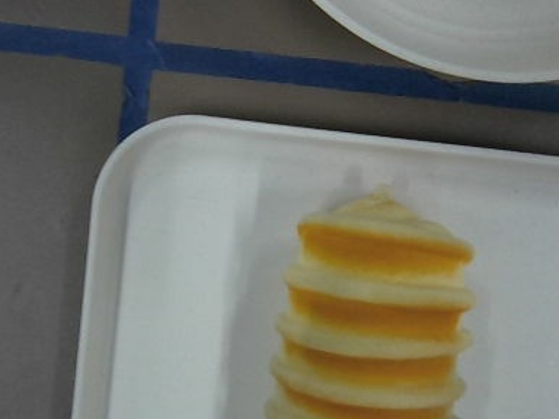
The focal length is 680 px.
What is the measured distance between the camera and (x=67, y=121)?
0.243 m

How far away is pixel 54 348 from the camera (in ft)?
0.831

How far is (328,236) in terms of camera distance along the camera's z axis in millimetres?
219

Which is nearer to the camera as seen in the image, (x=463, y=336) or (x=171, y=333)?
(x=463, y=336)

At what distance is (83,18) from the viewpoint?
0.240 meters

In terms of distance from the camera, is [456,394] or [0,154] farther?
[0,154]

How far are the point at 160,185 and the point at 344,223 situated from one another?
7.1 cm

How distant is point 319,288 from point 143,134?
3.15 inches

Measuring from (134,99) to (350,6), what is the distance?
0.082 meters

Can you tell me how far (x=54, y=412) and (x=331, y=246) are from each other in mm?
129

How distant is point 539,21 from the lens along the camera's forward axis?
0.240 meters

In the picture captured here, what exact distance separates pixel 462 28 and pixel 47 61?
5.77 inches

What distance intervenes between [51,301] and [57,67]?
3.43 inches

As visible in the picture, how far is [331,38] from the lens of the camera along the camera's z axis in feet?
0.802

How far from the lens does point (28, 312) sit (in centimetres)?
25.1

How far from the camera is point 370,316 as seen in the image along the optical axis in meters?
0.211

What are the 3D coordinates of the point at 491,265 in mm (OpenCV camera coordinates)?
(78, 21, 255)

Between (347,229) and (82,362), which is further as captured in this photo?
(82,362)

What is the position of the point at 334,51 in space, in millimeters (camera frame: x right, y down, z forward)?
(19, -56, 245)

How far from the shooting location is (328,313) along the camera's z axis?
21.5 cm

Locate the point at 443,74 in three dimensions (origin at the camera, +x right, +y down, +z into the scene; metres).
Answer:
(0.058, -0.048, 0.248)
